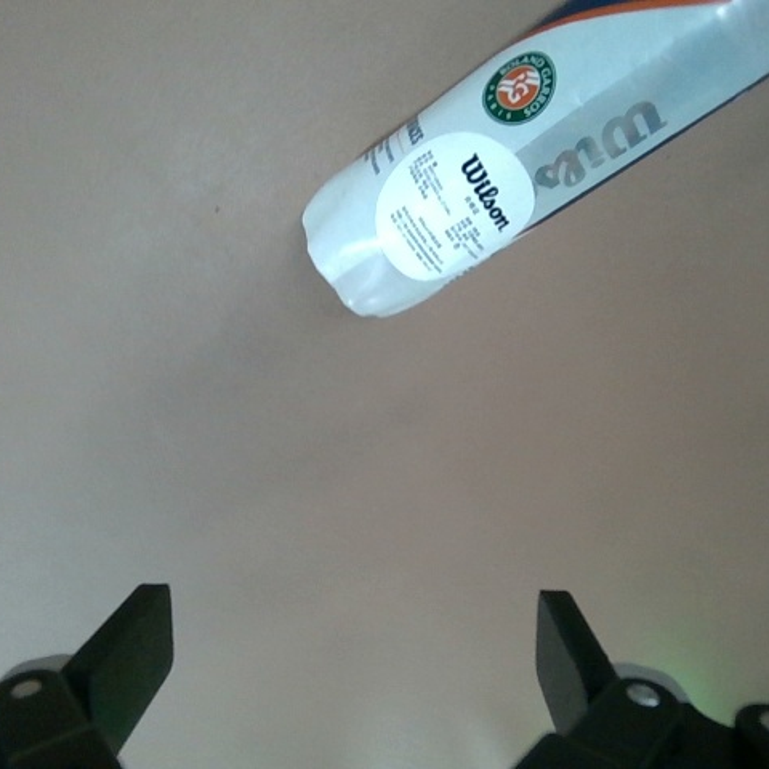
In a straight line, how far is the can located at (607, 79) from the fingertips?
21.7 centimeters
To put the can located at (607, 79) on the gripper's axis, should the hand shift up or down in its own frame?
up
